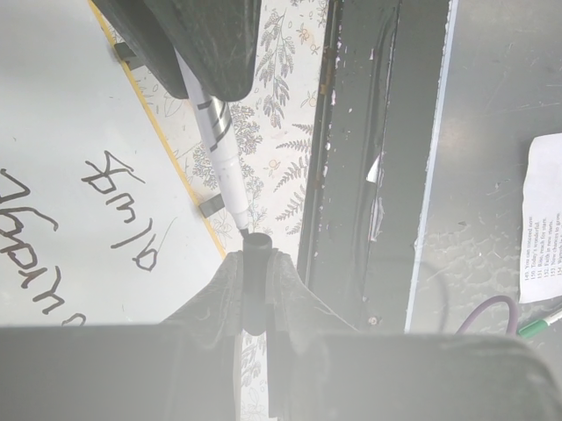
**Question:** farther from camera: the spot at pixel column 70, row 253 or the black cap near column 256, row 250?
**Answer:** The spot at pixel column 70, row 253.

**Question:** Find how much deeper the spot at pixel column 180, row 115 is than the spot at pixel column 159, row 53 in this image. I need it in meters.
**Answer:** 0.253 metres.

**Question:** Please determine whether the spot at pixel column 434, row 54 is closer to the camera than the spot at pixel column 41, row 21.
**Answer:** No.

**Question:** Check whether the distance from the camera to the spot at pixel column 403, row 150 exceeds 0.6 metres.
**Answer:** No.

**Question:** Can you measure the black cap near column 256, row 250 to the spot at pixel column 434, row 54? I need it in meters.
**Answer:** 0.370 metres.

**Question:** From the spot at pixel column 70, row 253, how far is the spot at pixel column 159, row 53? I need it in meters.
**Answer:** 0.179 metres.

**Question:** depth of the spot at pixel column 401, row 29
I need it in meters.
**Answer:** 0.393 metres.

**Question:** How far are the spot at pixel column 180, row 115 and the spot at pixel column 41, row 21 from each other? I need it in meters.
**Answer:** 0.127 metres.

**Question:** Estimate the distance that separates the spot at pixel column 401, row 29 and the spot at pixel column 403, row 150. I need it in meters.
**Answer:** 0.124 metres.

